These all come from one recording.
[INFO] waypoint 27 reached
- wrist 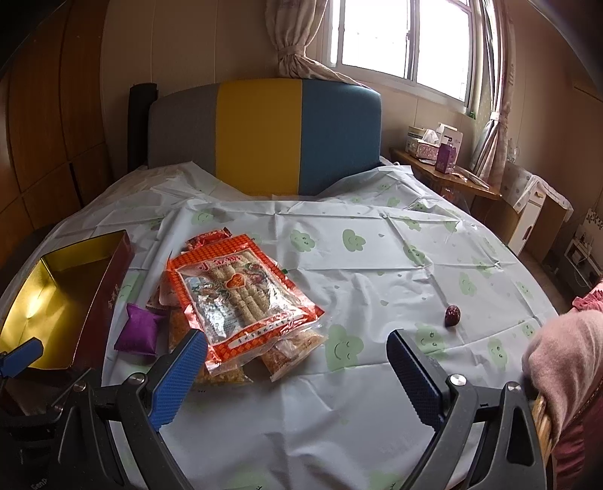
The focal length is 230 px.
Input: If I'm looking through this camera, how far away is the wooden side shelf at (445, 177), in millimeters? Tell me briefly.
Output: That's 832 mm.
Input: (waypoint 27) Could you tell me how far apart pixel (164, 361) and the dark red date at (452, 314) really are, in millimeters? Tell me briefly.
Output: Somewhere around 341 mm.
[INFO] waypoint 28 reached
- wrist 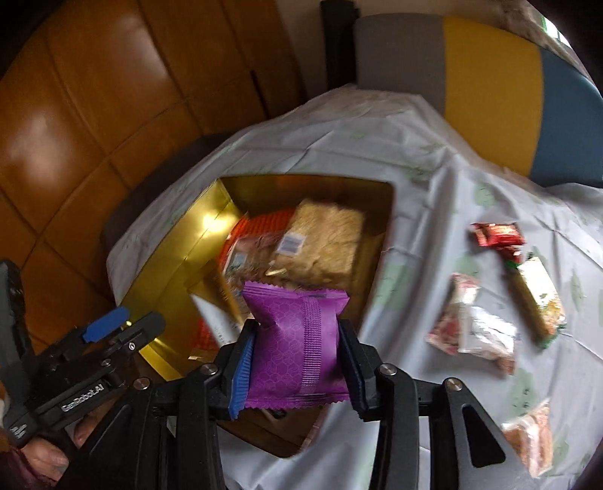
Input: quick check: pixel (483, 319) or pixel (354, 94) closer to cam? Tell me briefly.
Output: Pixel (483, 319) is closer to the camera.
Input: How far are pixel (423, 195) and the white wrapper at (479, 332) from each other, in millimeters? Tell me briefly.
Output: Around 193 mm, point to point.
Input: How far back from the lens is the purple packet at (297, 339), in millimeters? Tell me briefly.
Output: That's 98 mm.
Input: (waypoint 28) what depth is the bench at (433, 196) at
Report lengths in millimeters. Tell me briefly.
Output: Roughly 257 mm.
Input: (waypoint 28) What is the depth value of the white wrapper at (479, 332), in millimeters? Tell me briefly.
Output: Roughly 145 mm from the viewpoint.
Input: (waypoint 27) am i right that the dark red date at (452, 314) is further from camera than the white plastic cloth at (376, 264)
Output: no
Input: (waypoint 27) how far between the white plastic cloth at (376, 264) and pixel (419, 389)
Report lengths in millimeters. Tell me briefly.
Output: Just about 323 mm.
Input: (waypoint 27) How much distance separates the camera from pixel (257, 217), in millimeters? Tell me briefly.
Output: The depth is 461 mm.
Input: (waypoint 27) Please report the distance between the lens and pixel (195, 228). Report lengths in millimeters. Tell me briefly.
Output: Roughly 414 mm from the viewpoint.
